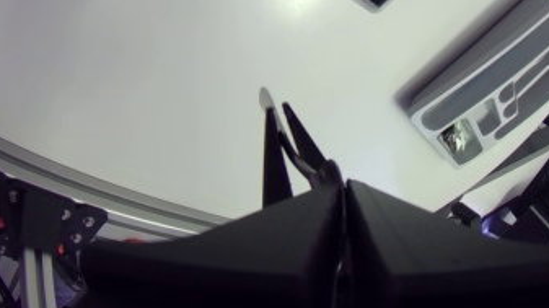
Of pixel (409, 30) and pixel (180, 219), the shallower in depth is pixel (409, 30).
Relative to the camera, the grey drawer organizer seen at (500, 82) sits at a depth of 447 mm.
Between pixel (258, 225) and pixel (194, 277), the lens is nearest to pixel (194, 277).
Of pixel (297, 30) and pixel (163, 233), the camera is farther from pixel (163, 233).
